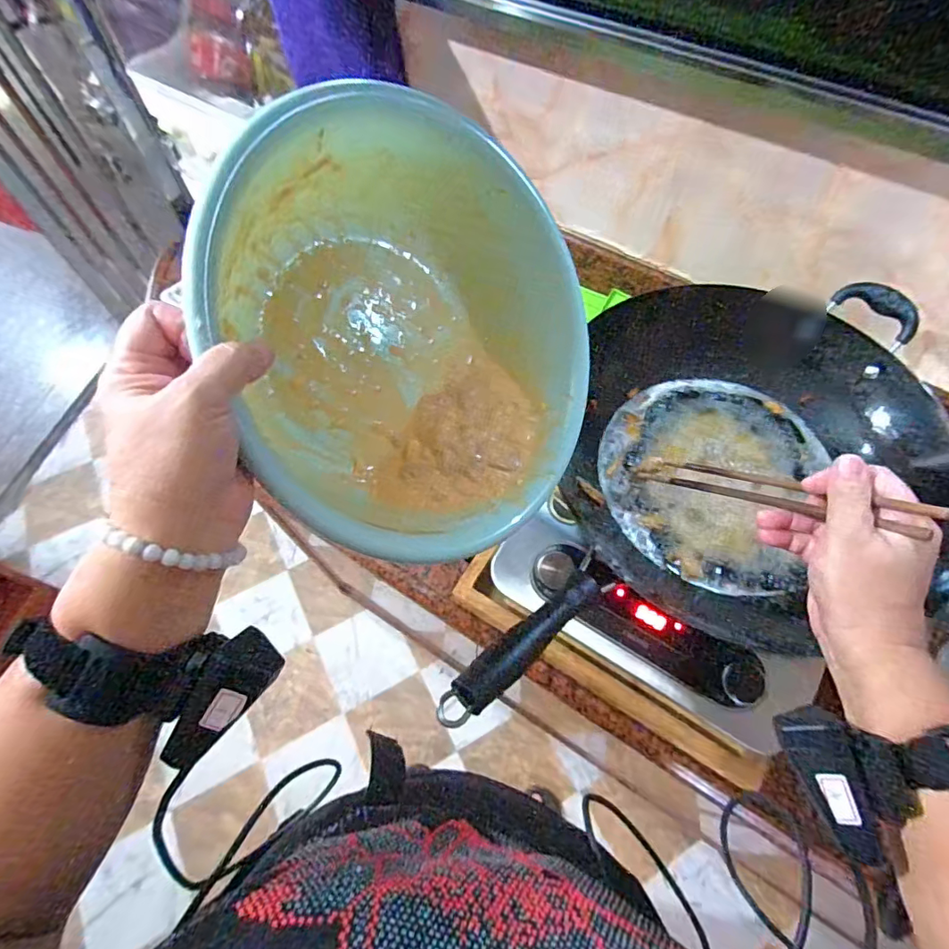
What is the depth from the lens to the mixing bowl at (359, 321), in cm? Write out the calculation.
Edges: (382, 82), (382, 560)
Physical size across the view ≈ 36.5 cm
Size in the image = 560 - 82 = 478 px
Focal length ≈ 510 px
Depth = focal length · physical size / size in the image = 510 · 36.5 / 478 = 38.9 cm
